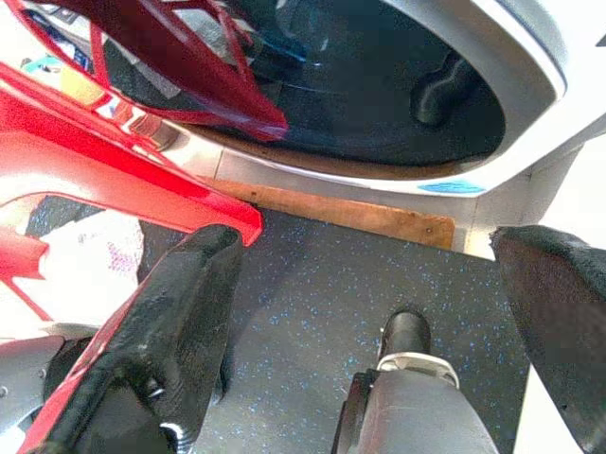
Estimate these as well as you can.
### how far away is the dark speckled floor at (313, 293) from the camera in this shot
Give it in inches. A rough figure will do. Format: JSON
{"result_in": 25}

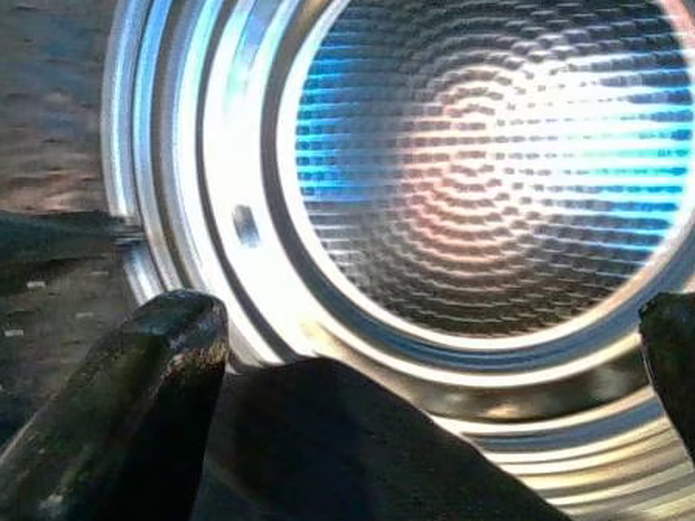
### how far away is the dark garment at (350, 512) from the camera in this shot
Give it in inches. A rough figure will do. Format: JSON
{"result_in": 4}

